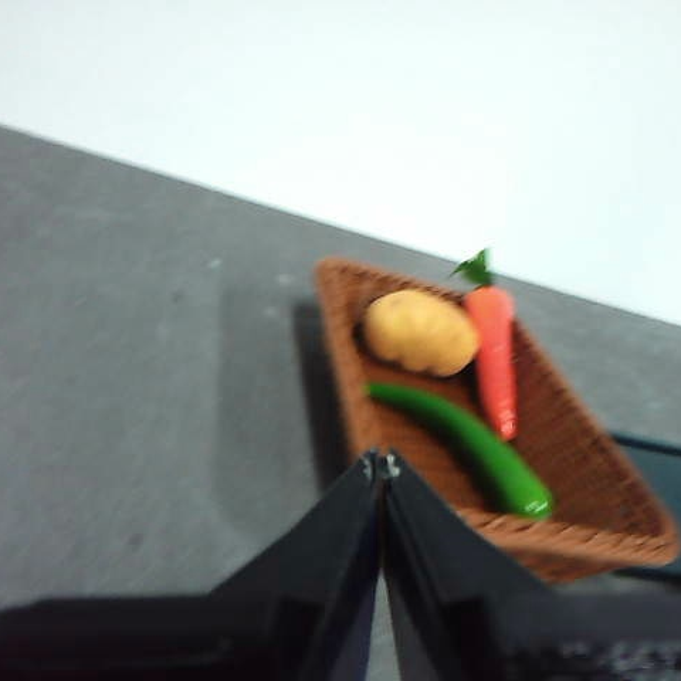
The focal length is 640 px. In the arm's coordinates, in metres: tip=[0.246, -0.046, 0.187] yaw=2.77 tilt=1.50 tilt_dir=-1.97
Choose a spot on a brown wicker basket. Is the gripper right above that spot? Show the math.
Brown wicker basket: pixel (598, 490)
Spot straight below the gripper: below the picture
Gap right in the picture: about 0.195 m
Gap up in the picture: about 0.229 m
Picture right, in the arm's axes = (cos(yaw), sin(yaw)) = (cos(2.77), sin(2.77)) = (-0.932, 0.363)
Picture up, in the arm's axes = (-sin(yaw), cos(yaw)) = (-0.363, -0.932)
Move = gap right * picture right + gap up * picture up = 0.195 * (-0.932, 0.363) + 0.229 * (-0.363, -0.932) = (-0.265, -0.143) m
Target = tip + move = (0.246, -0.046) + (-0.265, -0.143) = (-0.019, -0.189) m
Distance to move = sqrt((-0.265)^2 + (-0.143)^2) = 0.301 m
Lined up (within 0.02 m)? 0.301 >= 0.02, so no
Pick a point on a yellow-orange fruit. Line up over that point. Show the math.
Yellow-orange fruit: pixel (420, 331)
Spot straight below the gripper: below the picture
Gap right in the picture: about 0.070 m
Gap up in the picture: about 0.339 m
Picture right, in the arm's axes = (cos(yaw), sin(yaw)) = (cos(2.77), sin(2.77)) = (-0.932, 0.363)
Picture up, in the arm's axes = (-sin(yaw), cos(yaw)) = (-0.363, -0.932)
Move = gap right * picture right + gap up * picture up = 0.070 * (-0.932, 0.363) + 0.339 * (-0.363, -0.932) = (-0.188, -0.291) m
Target = tip + move = (0.246, -0.046) + (-0.188, -0.291) = (0.058, -0.337) m
Distance to move = sqrt((-0.188)^2 + (-0.291)^2) = 0.346 m
Lined up before the move (within 0.02 m)? 0.346 >= 0.02, so no
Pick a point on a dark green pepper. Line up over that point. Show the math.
Dark green pepper: pixel (463, 441)
Spot straight below the gripper: below the picture
Gap right in the picture: about 0.109 m
Gap up in the picture: about 0.255 m
Picture right, in the arm's axes = (cos(yaw), sin(yaw)) = (cos(2.77), sin(2.77)) = (-0.932, 0.363)
Picture up, in the arm's axes = (-sin(yaw), cos(yaw)) = (-0.363, -0.932)
Move = gap right * picture right + gap up * picture up = 0.109 * (-0.932, 0.363) + 0.255 * (-0.363, -0.932) = (-0.194, -0.198) m
Target = tip + move = (0.246, -0.046) + (-0.194, -0.198) = (0.052, -0.244) m
Distance to move = sqrt((-0.194)^2 + (-0.198)^2) = 0.277 m
Lined up before the move (within 0.02 m)? 0.277 >= 0.02, so no
